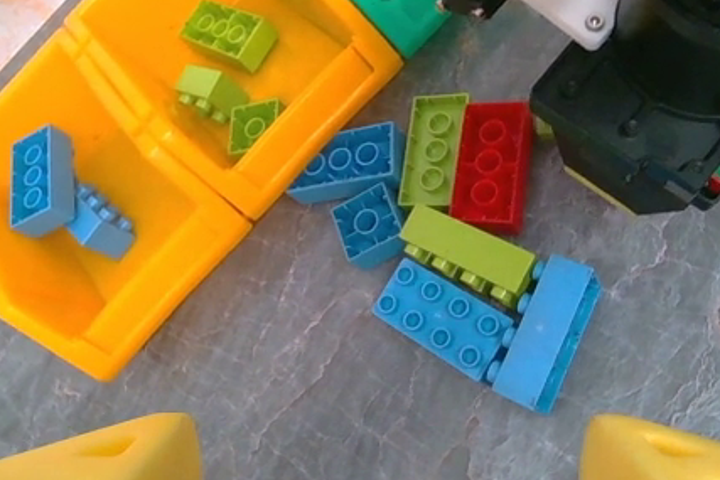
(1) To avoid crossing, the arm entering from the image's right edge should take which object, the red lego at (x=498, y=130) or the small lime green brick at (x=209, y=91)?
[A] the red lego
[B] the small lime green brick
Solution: A
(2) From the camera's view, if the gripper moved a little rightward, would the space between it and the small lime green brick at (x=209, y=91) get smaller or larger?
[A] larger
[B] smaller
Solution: A
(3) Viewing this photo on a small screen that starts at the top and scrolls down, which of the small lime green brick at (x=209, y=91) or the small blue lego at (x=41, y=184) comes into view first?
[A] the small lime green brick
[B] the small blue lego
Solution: A
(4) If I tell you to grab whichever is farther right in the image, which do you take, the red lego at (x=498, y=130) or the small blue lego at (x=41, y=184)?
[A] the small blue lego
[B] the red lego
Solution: B
